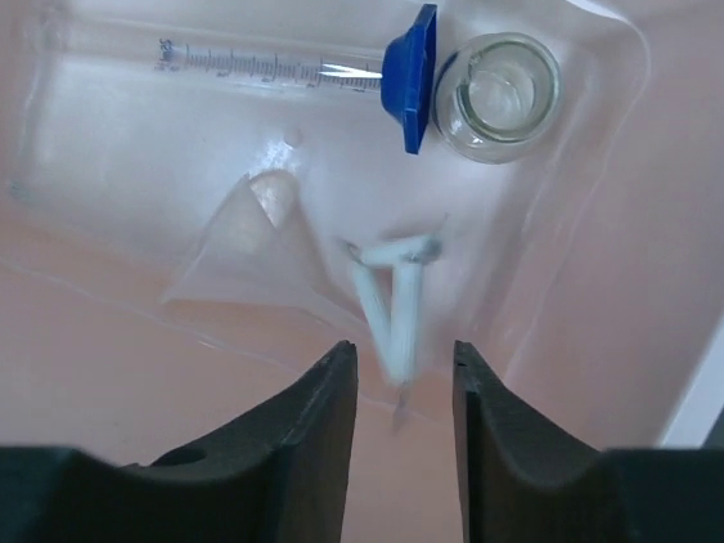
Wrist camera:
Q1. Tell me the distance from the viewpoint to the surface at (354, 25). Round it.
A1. In camera coordinates, the surface at (354, 25) has a depth of 0.25 m.

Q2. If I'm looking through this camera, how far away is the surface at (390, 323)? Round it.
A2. From the viewpoint of this photo, the surface at (390, 323) is 0.27 m away.

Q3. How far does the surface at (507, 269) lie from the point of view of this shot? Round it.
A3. The range from the camera to the surface at (507, 269) is 0.26 m.

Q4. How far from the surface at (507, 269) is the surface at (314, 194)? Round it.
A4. The direct distance between the surface at (314, 194) and the surface at (507, 269) works out to 0.10 m.

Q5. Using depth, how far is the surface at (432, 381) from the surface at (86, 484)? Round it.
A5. The vector from the surface at (432, 381) to the surface at (86, 484) has a length of 0.25 m.

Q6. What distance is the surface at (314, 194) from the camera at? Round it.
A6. The distance from the camera to the surface at (314, 194) is 0.26 m.

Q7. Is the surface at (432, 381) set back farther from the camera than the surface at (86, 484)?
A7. yes

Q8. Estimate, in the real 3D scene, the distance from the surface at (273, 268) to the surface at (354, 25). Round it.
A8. Measured point to point, the surface at (273, 268) and the surface at (354, 25) are 0.12 m apart.

